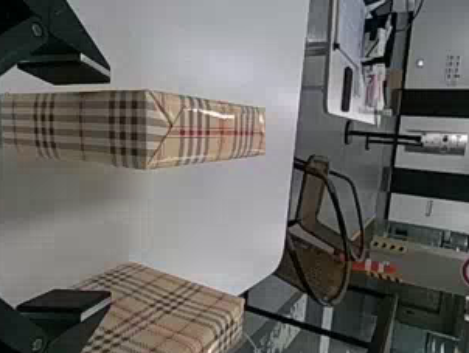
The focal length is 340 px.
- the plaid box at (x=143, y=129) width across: 2.9 cm.
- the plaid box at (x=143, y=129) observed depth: 12.8 cm.
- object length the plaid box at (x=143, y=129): 13.9 cm.
